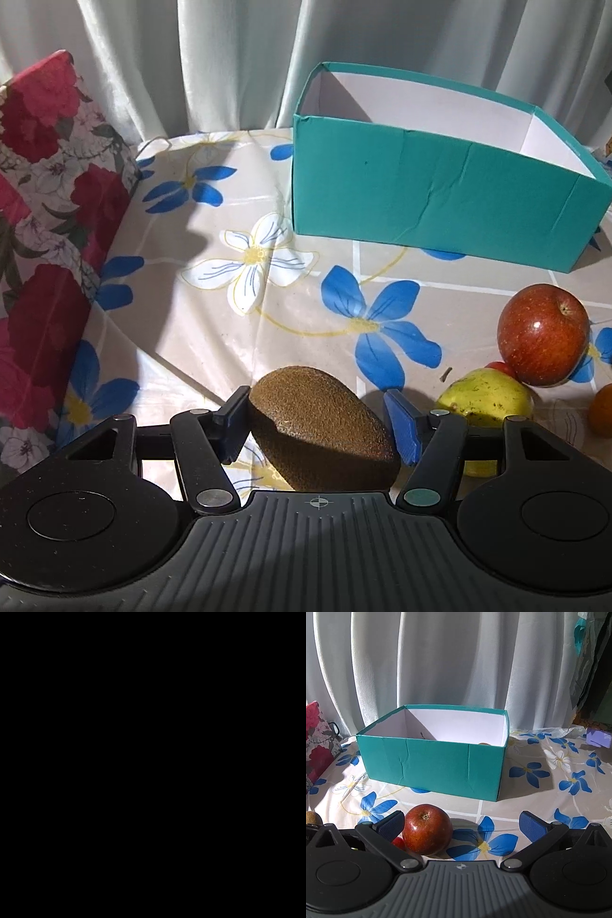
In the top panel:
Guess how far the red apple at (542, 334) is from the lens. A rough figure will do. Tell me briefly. It's 7 in away.
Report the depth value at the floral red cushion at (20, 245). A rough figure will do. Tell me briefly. About 7 in.
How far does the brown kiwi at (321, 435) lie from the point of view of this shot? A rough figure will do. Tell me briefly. Close to 5 in.
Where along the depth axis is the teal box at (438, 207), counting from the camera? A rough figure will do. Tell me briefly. 10 in.
